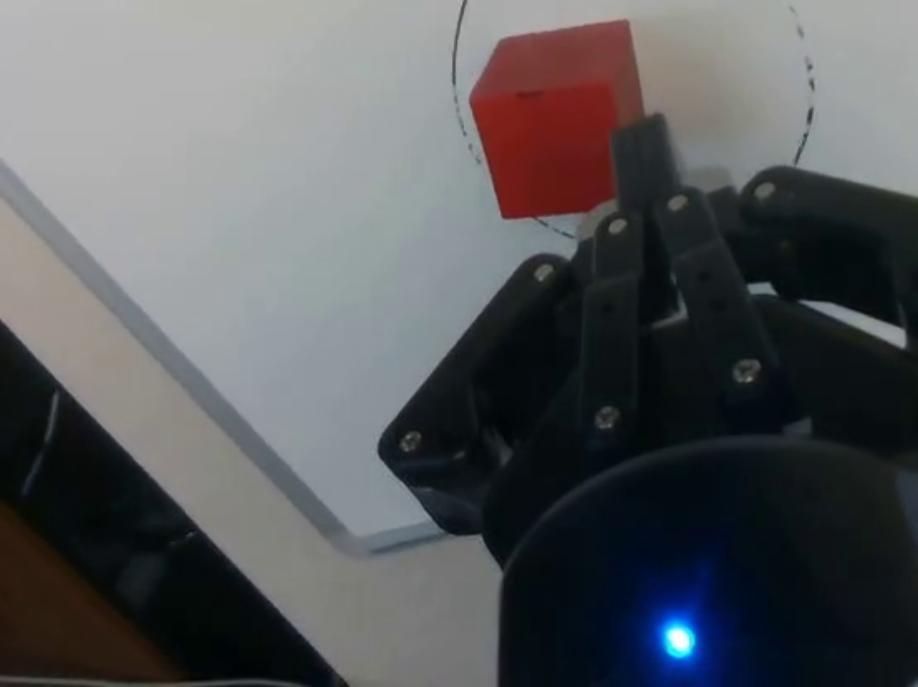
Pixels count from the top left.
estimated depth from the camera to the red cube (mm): 327
